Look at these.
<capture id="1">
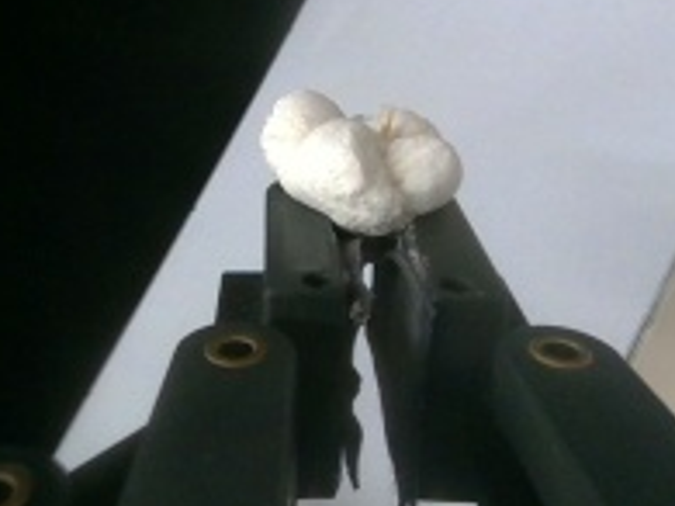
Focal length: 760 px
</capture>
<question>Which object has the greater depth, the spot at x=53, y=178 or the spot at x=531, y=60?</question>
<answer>The spot at x=53, y=178.</answer>
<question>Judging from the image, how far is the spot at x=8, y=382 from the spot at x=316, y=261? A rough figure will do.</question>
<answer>~1025 mm.</answer>
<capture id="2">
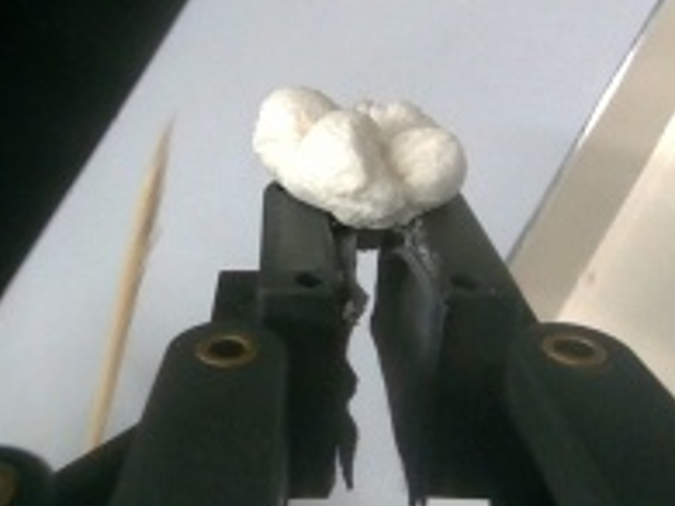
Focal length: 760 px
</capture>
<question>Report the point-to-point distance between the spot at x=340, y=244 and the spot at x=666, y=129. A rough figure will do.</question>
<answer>~126 mm.</answer>
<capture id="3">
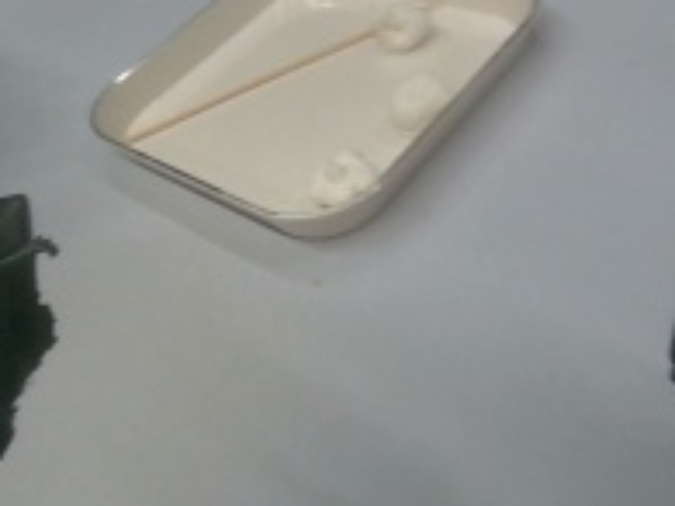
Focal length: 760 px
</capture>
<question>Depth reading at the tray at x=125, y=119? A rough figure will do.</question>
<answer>~324 mm.</answer>
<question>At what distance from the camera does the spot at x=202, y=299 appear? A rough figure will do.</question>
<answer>~251 mm.</answer>
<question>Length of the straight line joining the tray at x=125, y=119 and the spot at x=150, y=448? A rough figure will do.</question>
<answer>~162 mm.</answer>
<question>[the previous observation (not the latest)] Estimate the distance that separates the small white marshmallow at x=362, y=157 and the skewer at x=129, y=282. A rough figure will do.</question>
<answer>~269 mm.</answer>
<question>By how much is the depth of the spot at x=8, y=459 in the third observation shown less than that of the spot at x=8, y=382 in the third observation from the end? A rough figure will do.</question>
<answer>769 mm.</answer>
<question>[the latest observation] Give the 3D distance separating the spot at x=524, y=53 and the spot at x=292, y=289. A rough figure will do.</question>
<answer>~136 mm.</answer>
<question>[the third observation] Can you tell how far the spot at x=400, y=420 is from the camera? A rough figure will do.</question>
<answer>~206 mm.</answer>
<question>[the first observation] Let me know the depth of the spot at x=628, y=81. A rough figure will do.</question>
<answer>~237 mm.</answer>
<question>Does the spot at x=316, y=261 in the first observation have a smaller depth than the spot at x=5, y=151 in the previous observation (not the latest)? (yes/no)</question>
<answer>Yes.</answer>
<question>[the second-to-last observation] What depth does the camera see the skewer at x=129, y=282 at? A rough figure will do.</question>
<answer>~343 mm.</answer>
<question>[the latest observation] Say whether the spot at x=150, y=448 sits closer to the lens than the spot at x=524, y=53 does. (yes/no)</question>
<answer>Yes.</answer>
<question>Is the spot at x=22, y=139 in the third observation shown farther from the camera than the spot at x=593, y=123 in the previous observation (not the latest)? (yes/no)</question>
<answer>Yes.</answer>
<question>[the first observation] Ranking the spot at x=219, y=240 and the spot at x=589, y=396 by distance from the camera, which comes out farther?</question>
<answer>The spot at x=219, y=240.</answer>
